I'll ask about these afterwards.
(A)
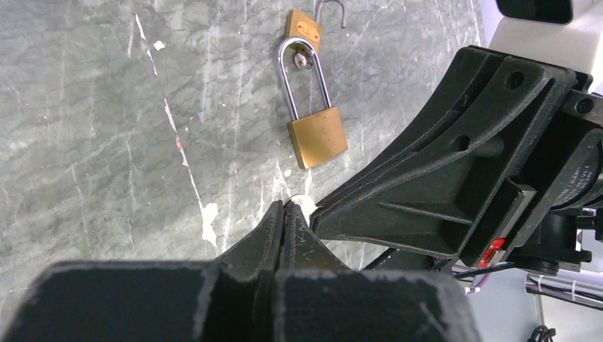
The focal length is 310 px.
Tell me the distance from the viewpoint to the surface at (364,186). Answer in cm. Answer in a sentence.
From the viewpoint of this photo, the surface at (364,186) is 15 centimetres away.

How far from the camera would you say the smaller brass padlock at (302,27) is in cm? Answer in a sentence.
The distance from the camera to the smaller brass padlock at (302,27) is 28 centimetres.

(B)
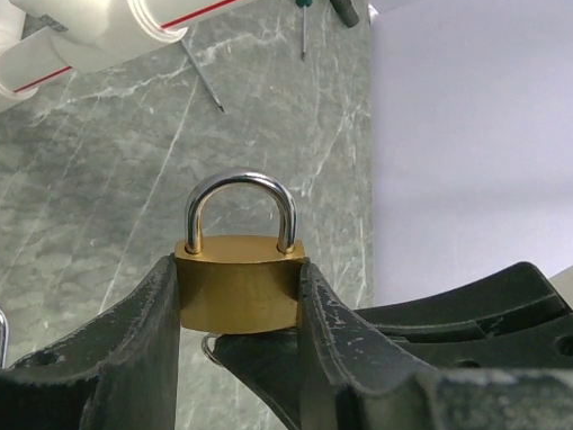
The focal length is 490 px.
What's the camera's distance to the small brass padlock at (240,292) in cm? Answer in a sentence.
As far as I can tell, the small brass padlock at (240,292) is 13 centimetres from the camera.

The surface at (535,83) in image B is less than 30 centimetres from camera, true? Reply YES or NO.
NO.

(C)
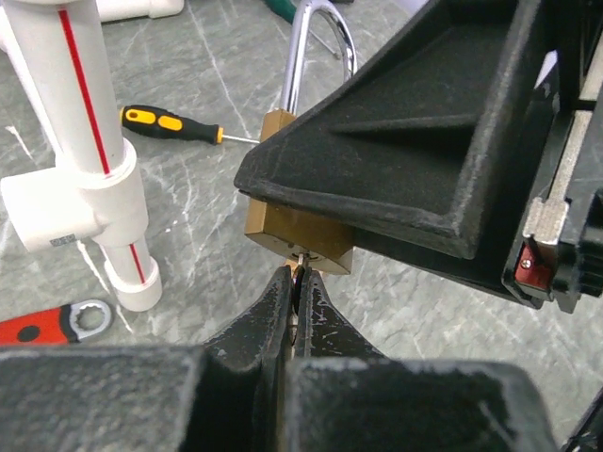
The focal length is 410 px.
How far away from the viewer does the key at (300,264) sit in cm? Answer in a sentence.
The key at (300,264) sits 14 centimetres from the camera.

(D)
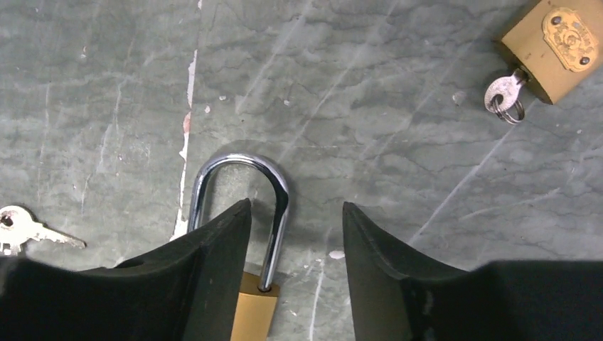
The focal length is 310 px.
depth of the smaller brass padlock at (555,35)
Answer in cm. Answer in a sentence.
Looking through the camera, the smaller brass padlock at (555,35) is about 11 centimetres away.

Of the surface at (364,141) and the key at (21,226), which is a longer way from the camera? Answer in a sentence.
As for the surface at (364,141) and the key at (21,226), the farther away is the key at (21,226).

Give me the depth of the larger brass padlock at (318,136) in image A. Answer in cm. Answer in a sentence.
From the lens, the larger brass padlock at (318,136) in image A is about 28 centimetres away.

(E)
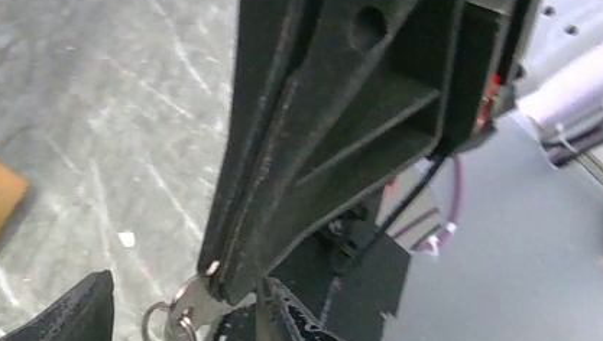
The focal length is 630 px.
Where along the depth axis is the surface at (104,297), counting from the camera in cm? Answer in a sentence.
The surface at (104,297) has a depth from the camera of 12 centimetres.

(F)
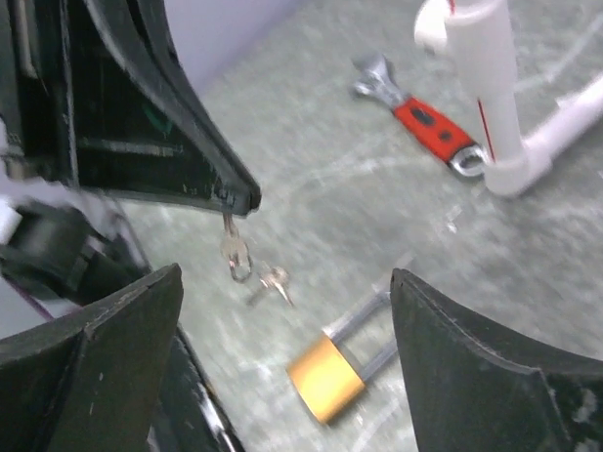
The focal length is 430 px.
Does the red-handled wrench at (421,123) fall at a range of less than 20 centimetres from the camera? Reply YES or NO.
NO.

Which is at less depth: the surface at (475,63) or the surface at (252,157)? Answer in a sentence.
The surface at (475,63) and the surface at (252,157) differ in depth, and the closer of them is the surface at (475,63).

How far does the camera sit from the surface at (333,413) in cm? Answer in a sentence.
The estimated depth of the surface at (333,413) from the camera is 32 centimetres.

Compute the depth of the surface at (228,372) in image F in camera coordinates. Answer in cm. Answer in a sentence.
Seen from the camera, the surface at (228,372) in image F lies at a depth of 39 centimetres.

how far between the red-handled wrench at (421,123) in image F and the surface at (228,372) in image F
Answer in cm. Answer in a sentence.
The distance separating the red-handled wrench at (421,123) in image F and the surface at (228,372) in image F is roughly 31 centimetres.

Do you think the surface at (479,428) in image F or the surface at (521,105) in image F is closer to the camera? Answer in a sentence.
Comparing the surface at (479,428) in image F and the surface at (521,105) in image F, the smaller distance from the camera belongs to the surface at (479,428) in image F.

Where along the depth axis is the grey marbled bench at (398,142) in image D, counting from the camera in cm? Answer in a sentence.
The grey marbled bench at (398,142) in image D lies at roughly 14 centimetres from the camera.

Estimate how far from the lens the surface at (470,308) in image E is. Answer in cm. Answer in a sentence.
Seen from the camera, the surface at (470,308) in image E lies at a depth of 55 centimetres.

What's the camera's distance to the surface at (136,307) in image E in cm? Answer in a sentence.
The z-distance from the camera to the surface at (136,307) in image E is 35 centimetres.

